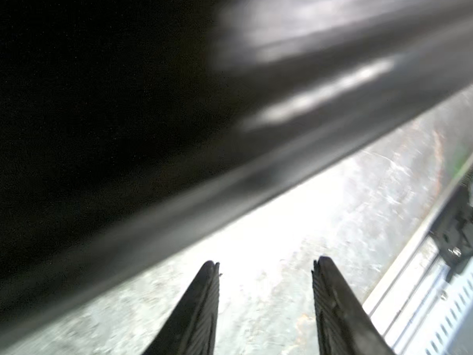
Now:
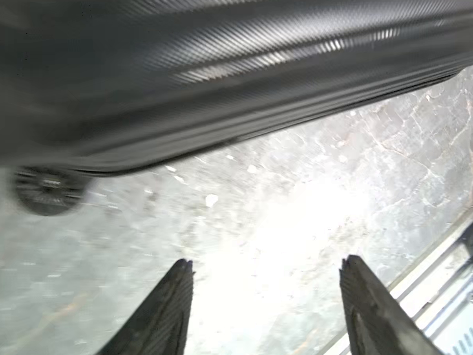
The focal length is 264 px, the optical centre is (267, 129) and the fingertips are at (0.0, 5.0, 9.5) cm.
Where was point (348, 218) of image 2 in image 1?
[305, 240]
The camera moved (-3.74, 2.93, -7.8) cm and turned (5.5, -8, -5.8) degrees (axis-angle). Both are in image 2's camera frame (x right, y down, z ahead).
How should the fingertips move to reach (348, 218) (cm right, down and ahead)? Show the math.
Same point in image 1: (305, 240)
Lens distortion: small
Corrected for the turn = (305, 240) rotated by (-5.5, 8, 5.8) degrees = (333, 280)
Parallax in y = 280 - 218 = 62 px
Pixels from centre = 280 - 129 = 151 px
Depth = (focal length * move down - pixels from centre * move ahead) / parallax = (264 * 2.93 - 151 * (-7.8)) / 62 = (773.52 - (-1177.8)) / 62 = 1951.32 / 62 = 31.5 cm
Right of the camera: about 9.7 cm
Down from the camera: about 9.9 cm
From the fingertips = (right, down, depth) - fingertips = (9.7, 9.9, 31.5) - (0.0, 5.0, 9.5) = (9.7, 4.9, 22.0) cm
Between the fingers? no
